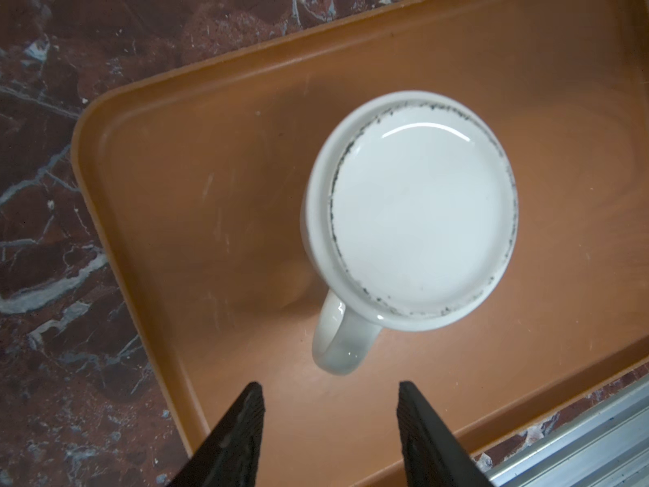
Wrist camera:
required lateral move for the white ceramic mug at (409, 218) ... right
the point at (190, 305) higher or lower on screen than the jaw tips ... higher
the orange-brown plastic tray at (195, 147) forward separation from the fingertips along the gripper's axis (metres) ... 0.107
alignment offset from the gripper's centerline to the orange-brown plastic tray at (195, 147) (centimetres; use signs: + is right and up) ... (-7.8, 6.2)
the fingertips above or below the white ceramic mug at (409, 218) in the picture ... below
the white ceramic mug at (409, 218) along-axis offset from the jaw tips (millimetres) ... 27
